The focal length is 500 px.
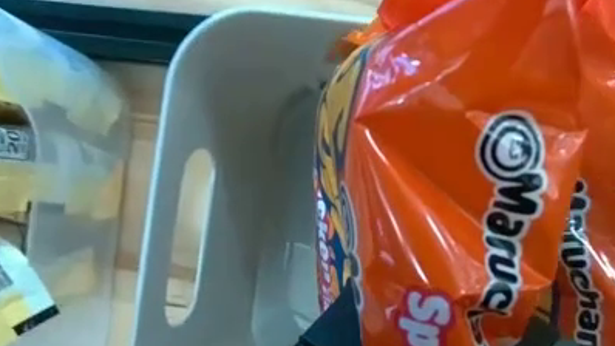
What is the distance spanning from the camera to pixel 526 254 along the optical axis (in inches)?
2.46

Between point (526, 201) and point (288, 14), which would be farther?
point (288, 14)

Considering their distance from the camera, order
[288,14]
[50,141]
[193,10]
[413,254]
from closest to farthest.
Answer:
1. [413,254]
2. [288,14]
3. [50,141]
4. [193,10]

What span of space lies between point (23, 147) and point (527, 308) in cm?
18.0

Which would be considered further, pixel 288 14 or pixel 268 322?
pixel 268 322

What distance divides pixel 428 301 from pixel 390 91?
2.7 cm

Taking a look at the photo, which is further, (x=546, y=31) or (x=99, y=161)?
(x=99, y=161)

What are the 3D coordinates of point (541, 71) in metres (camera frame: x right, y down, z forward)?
(0.031, -0.013, 0.064)

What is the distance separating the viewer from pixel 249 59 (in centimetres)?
16.5

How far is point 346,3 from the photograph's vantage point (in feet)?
0.660

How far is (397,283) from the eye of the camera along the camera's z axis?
60 mm

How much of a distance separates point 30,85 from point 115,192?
0.218ft

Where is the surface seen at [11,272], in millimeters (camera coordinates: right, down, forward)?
(-104, 36, 188)

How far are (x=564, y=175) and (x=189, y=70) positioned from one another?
0.112 m

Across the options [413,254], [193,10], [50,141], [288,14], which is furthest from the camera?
[193,10]

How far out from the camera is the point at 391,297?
0.199ft

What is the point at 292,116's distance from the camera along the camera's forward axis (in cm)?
20.8

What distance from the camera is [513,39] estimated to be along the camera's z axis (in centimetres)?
6.4

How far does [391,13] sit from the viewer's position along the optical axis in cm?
8.6

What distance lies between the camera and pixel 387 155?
64mm

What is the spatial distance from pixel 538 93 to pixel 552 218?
0.055 feet

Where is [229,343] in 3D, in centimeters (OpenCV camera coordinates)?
(-3.1, 6.9, 20.3)

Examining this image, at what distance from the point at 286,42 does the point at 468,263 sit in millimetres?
114
